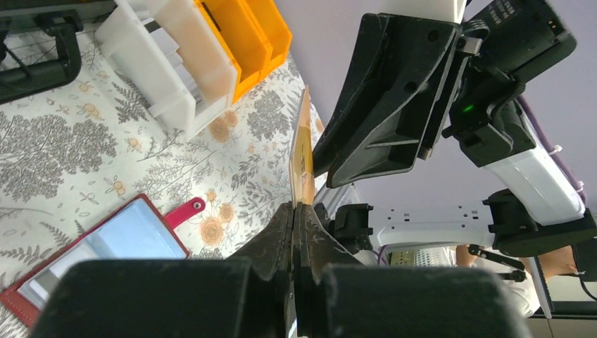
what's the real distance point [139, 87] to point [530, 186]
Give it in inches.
20.2 in
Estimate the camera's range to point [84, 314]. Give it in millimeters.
29 mm
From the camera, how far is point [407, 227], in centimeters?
51.3 cm
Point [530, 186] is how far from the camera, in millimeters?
363 mm
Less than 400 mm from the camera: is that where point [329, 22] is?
no
